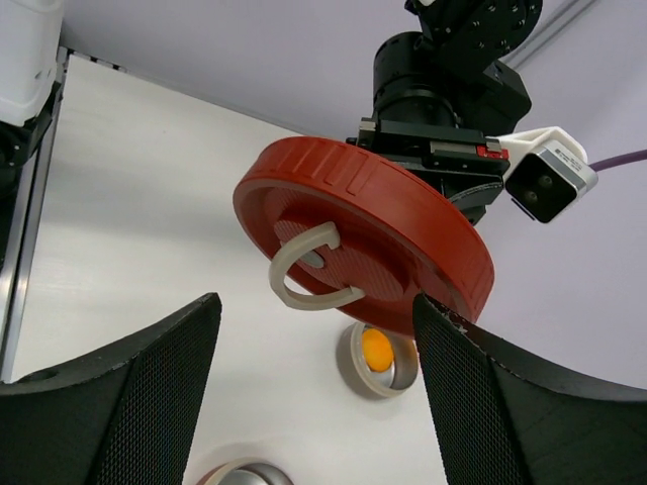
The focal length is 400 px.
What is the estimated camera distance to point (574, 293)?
24.92 inches

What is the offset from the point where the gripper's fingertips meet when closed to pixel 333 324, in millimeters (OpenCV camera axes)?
(18, 96, 435)

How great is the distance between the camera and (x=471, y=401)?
0.09m

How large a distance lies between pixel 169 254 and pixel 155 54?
36.1 cm

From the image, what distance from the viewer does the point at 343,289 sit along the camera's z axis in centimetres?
19.5

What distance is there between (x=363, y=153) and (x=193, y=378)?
8.8 cm

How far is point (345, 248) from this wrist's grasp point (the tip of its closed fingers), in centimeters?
2.4

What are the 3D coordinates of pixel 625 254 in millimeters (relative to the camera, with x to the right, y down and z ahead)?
(451, 12, 584)

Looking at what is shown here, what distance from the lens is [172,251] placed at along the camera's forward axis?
492 millimetres

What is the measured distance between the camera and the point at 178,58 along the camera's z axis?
646 millimetres

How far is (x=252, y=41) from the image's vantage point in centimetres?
64.4

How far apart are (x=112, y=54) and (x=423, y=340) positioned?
69.4cm

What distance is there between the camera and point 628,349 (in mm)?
567

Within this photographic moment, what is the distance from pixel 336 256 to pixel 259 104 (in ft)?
2.19

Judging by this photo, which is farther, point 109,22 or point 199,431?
point 109,22

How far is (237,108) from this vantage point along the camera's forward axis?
28.99 inches

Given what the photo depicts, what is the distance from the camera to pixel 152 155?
1.772 feet

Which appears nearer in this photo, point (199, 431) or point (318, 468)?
point (199, 431)

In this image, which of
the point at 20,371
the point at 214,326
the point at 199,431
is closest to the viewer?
the point at 214,326

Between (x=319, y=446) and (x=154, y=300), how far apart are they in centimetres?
26.5

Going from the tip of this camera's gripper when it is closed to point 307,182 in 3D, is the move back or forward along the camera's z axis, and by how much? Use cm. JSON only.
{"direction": "back", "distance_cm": 2.1}

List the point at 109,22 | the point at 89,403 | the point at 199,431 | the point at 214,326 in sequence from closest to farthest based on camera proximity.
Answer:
the point at 89,403 → the point at 214,326 → the point at 199,431 → the point at 109,22

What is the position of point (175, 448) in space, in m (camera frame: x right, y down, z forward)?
(-0.039, 0.054, 0.104)

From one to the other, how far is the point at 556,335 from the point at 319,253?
0.63m

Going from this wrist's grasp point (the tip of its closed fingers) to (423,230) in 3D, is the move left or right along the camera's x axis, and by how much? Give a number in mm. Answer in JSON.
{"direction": "right", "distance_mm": 35}

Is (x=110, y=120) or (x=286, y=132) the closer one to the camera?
(x=110, y=120)

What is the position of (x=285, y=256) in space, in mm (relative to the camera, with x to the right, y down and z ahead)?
(-15, 4, 162)
